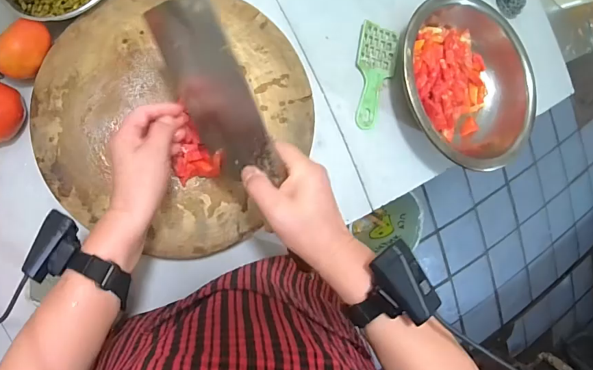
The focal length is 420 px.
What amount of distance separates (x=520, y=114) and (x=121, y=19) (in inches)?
26.85

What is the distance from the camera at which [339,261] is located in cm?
36.7

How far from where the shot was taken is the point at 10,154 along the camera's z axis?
19.89 inches

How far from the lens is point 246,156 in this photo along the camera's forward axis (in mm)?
405

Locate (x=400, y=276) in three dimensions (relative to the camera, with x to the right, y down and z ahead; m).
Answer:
(0.088, 0.073, 0.335)

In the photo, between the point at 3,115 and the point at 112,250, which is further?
the point at 3,115

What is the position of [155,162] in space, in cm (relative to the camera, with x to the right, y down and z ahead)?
(-13.3, -2.3, 38.3)

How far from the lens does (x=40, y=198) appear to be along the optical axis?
50.6cm

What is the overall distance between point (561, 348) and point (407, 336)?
7.426ft

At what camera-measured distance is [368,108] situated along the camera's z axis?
0.640 m

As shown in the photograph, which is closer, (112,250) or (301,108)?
(112,250)

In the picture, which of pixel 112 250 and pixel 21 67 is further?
pixel 21 67

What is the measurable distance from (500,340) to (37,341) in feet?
6.423

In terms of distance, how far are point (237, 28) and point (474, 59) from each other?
1.415 ft

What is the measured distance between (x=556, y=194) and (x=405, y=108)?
1.609 meters

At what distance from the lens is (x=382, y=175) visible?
0.651 meters

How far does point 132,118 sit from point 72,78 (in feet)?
0.529

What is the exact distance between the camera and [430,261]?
158.0 cm

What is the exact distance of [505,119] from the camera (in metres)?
0.702

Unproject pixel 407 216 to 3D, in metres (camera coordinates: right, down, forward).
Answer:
(0.348, 0.095, 1.285)

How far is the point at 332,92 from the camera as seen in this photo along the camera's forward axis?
24.74 inches
